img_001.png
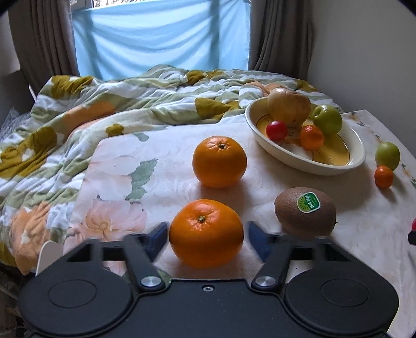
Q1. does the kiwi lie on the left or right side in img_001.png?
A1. Right

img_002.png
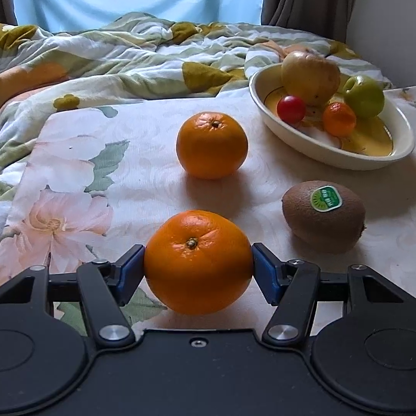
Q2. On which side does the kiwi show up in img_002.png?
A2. Right

